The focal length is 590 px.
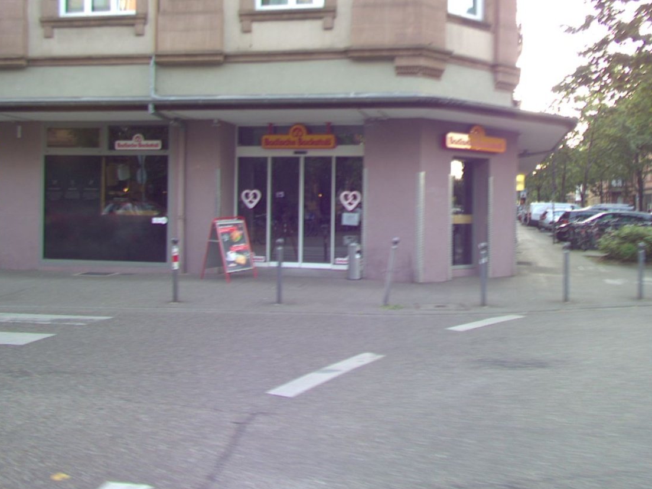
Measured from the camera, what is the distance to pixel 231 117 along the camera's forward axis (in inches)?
447

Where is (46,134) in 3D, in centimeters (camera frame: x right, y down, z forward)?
(-560, -219, 1269)

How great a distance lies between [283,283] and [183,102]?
349cm

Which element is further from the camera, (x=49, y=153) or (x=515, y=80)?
(x=49, y=153)

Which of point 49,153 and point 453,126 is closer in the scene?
point 453,126

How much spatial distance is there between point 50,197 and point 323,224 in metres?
6.30

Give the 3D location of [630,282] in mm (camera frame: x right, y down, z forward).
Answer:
(6099, 756, 11214)

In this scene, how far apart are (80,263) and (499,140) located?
8730 mm

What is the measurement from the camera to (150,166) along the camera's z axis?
27.7 meters

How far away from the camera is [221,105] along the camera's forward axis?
10.5 metres

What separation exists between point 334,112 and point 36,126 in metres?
6.44

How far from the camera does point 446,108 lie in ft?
31.3

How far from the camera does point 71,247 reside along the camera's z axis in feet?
41.5

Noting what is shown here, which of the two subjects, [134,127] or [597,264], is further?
[597,264]

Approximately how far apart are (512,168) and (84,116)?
839cm

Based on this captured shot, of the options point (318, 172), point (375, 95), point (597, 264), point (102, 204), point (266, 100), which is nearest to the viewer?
point (266, 100)

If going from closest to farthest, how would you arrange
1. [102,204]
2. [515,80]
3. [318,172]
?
[515,80] < [102,204] < [318,172]

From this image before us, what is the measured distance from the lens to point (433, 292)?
32.1ft

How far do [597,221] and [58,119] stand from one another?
15.8 m

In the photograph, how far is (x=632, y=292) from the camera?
997 centimetres

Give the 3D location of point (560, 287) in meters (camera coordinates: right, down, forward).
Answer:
(4.26, 0.77, 10.33)

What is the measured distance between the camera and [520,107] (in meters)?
10.1

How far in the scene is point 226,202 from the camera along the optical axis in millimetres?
12058
